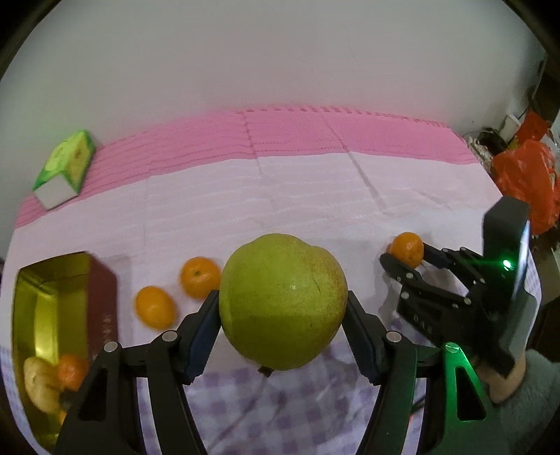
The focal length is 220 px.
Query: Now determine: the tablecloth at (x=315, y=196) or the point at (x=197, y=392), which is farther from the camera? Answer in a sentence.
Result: Depth comparison of the tablecloth at (x=315, y=196) and the point at (x=197, y=392): the farther is the tablecloth at (x=315, y=196).
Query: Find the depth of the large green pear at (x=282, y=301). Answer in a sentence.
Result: The large green pear at (x=282, y=301) sits 8.1 cm from the camera.
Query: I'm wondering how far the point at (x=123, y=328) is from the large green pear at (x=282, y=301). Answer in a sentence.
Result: The large green pear at (x=282, y=301) and the point at (x=123, y=328) are 17.9 cm apart.
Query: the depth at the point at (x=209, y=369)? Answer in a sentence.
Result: In camera coordinates, the point at (x=209, y=369) has a depth of 14.7 cm.
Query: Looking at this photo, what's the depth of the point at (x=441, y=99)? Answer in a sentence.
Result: The range from the camera to the point at (x=441, y=99) is 36.7 cm.
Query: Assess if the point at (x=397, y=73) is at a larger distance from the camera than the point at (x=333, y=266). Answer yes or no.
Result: yes
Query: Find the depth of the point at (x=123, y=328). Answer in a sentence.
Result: The point at (x=123, y=328) lies at roughly 15.2 cm from the camera.
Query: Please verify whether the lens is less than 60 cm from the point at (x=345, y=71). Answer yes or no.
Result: yes
